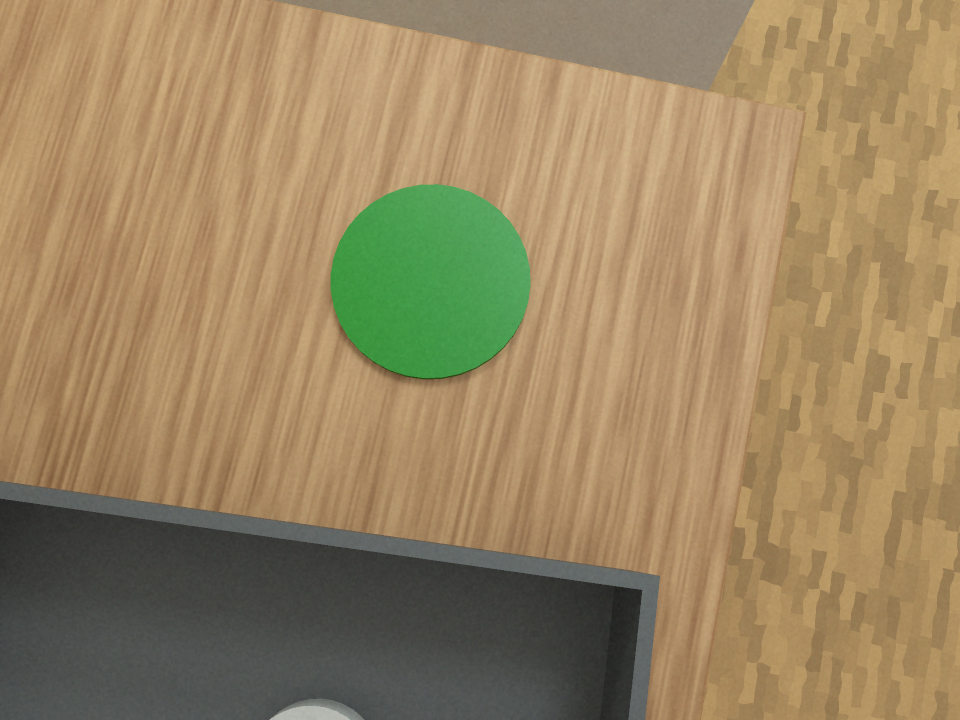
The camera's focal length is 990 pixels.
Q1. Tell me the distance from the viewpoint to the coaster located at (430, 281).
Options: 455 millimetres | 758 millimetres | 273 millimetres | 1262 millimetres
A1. 455 millimetres

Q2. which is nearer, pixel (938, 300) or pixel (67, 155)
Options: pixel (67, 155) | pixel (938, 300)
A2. pixel (67, 155)

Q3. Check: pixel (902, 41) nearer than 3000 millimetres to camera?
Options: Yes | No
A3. Yes

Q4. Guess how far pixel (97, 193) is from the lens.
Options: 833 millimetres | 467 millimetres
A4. 467 millimetres

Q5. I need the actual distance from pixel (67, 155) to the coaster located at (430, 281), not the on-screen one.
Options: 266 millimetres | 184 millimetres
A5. 184 millimetres

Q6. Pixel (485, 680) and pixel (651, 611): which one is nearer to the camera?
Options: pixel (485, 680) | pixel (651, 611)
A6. pixel (651, 611)

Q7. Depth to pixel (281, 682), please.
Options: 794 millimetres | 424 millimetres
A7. 424 millimetres

